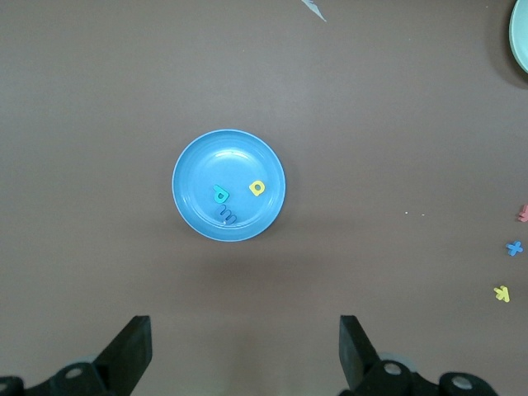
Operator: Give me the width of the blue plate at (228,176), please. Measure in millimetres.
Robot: 195mm.
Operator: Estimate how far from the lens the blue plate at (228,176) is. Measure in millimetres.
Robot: 571mm.
